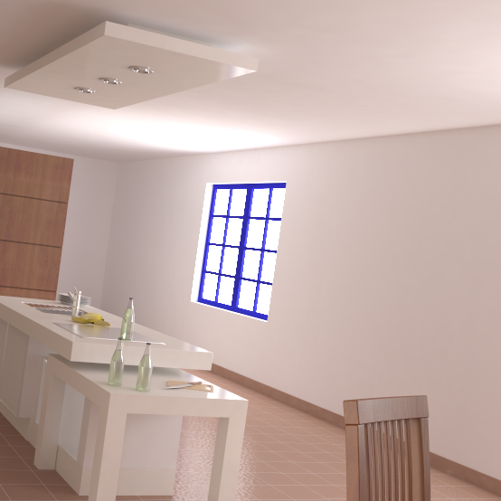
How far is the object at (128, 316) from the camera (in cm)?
446.2
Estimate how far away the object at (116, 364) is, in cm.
390.0
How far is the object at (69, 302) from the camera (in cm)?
617.0
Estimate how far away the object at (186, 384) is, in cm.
409.3
